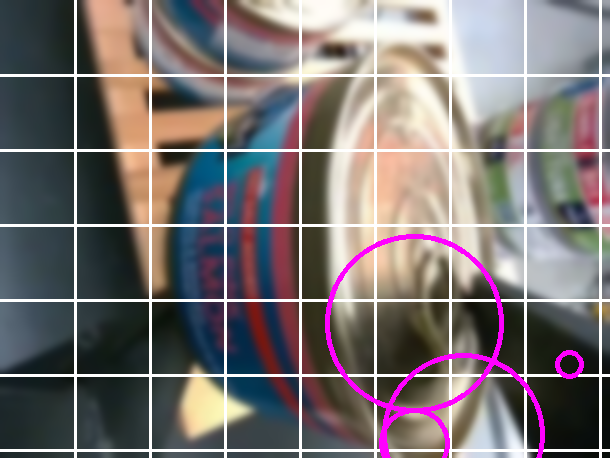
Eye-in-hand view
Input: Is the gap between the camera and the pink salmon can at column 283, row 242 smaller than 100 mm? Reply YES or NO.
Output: YES
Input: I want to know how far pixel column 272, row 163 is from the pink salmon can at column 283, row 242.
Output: 15 mm
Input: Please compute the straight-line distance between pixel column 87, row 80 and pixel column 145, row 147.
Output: 202 mm
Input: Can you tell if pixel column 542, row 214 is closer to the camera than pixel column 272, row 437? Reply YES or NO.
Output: YES
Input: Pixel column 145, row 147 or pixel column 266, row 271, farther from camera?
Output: Pixel column 145, row 147
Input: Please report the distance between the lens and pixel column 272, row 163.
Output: 75 mm
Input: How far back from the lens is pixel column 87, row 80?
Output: 342 mm
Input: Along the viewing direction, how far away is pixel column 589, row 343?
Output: 69 mm
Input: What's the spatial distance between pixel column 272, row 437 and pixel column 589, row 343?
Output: 360 mm
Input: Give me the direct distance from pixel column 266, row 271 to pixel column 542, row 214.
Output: 156 mm
